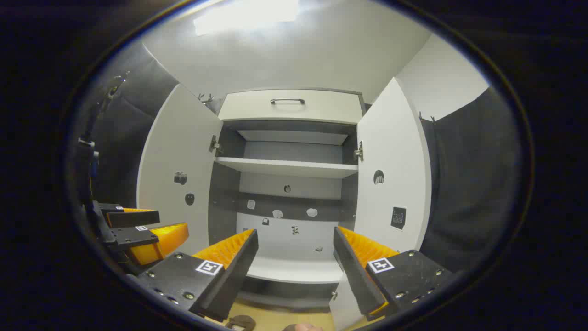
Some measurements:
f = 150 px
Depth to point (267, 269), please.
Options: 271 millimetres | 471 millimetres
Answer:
471 millimetres
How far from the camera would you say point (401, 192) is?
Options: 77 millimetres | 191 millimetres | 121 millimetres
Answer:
191 millimetres
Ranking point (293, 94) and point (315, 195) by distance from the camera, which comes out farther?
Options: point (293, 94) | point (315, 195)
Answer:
point (315, 195)
